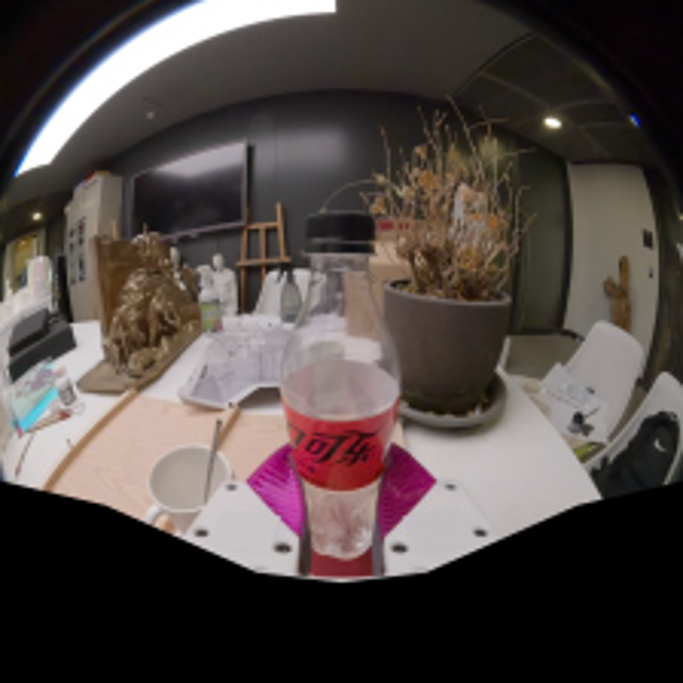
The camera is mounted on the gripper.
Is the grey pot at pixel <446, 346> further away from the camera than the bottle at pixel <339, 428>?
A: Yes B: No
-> A
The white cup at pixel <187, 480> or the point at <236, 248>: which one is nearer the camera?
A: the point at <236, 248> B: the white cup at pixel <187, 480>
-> B
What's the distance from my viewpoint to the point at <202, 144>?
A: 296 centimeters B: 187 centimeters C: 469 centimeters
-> B
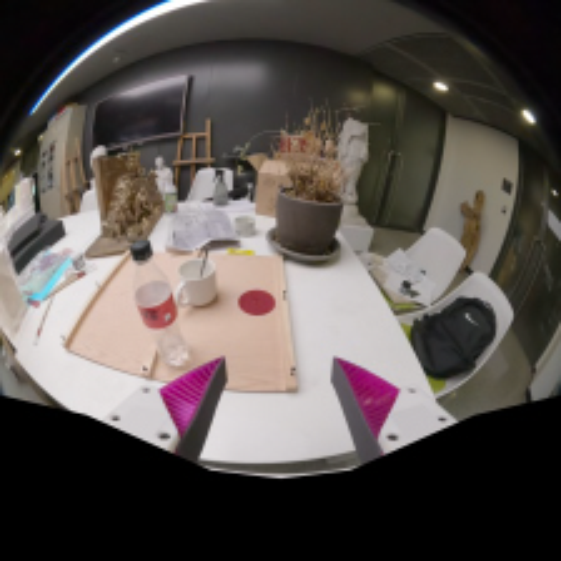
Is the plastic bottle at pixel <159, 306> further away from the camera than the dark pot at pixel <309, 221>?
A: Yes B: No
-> B
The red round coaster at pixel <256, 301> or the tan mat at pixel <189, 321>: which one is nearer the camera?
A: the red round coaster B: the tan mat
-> B
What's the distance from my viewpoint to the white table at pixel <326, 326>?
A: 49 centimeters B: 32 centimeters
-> A
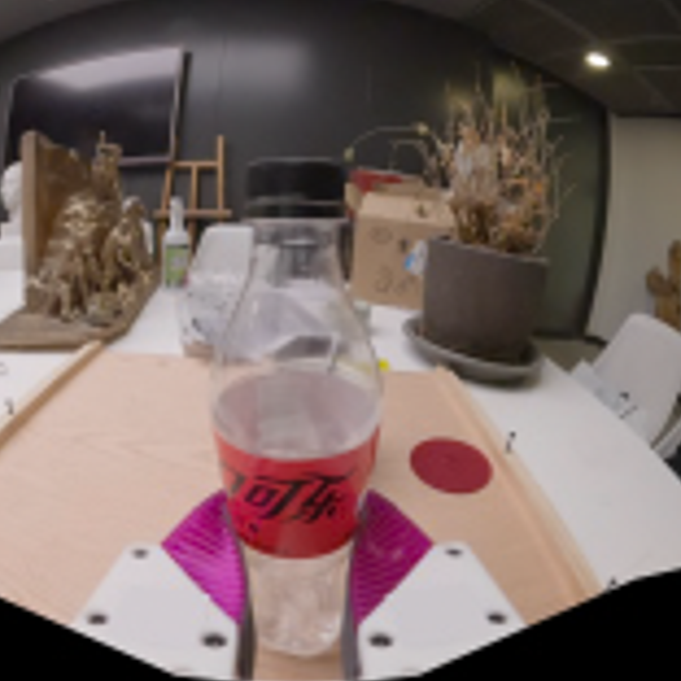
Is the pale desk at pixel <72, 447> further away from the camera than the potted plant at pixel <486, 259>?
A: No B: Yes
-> A
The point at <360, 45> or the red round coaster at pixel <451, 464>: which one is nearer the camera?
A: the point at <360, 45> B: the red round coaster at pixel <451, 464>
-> B
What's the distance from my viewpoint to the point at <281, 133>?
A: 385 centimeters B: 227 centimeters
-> B
